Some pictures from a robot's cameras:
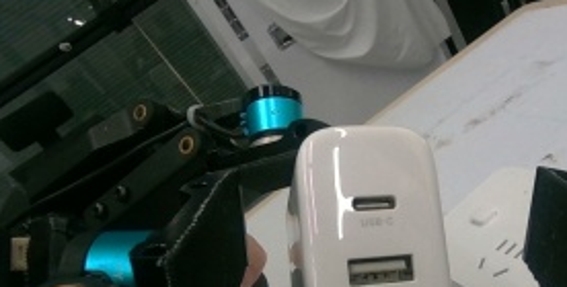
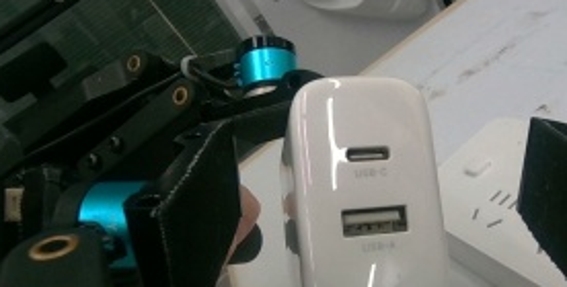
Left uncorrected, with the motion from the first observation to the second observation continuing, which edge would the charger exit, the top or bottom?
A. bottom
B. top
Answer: B
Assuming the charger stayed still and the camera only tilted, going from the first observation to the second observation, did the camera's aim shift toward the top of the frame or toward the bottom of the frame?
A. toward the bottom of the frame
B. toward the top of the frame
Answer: A
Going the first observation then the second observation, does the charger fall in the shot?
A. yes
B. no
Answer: B
